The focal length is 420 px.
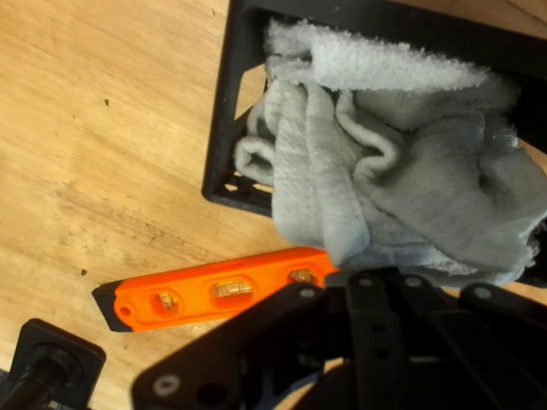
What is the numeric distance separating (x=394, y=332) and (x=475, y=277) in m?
0.059

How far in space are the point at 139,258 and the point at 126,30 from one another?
16.6cm

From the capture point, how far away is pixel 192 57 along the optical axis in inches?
10.59

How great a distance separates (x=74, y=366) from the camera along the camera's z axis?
37.5 cm

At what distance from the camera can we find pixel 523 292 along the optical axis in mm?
294

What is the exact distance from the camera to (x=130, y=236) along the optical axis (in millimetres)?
328

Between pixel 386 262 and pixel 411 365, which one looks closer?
pixel 411 365

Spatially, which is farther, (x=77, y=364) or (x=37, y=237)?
(x=77, y=364)

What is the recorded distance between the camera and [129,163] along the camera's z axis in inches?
11.98

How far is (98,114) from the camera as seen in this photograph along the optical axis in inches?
11.56

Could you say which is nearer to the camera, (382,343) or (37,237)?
(382,343)

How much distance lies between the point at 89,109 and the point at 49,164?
5.7 centimetres

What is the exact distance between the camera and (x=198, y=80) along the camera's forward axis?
27.4 centimetres

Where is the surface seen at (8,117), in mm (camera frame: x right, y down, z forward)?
(-188, -62, 305)

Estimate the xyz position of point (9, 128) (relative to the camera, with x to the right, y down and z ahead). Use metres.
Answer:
(-0.189, -0.055, 0.308)

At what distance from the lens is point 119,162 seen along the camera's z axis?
1.001ft

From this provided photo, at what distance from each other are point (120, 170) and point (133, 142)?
25mm

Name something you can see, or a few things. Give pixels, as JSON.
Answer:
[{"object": "grey-white towel", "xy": [407, 160]}]
